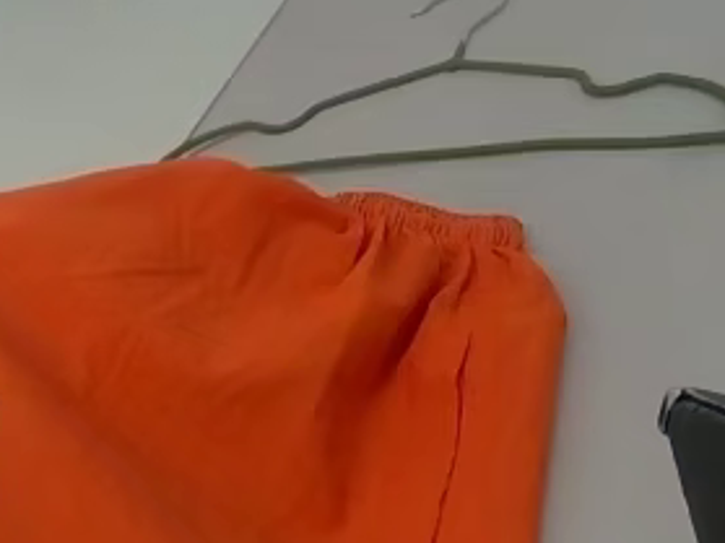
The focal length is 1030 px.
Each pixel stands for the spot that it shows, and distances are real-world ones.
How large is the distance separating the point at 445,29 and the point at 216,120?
0.133 meters

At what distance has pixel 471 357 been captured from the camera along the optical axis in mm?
340

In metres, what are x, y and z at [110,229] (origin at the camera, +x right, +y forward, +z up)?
(-0.090, 0.361, 0.015)

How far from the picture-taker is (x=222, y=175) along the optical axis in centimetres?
38.1

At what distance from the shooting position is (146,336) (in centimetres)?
34.1

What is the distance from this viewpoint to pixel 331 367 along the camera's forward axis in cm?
33.7

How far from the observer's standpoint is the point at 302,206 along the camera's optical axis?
38.7cm

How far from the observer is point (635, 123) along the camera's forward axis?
443 millimetres

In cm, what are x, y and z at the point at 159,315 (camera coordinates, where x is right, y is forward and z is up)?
(-7.0, 34.8, -1.5)

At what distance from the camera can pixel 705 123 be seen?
1.397 feet

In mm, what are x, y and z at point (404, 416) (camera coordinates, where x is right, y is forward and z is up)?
(12, 332, -47)

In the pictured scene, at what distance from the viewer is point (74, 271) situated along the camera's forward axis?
0.348m

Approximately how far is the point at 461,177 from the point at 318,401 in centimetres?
16.2

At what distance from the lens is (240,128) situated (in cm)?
56.2

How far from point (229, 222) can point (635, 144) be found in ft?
0.549
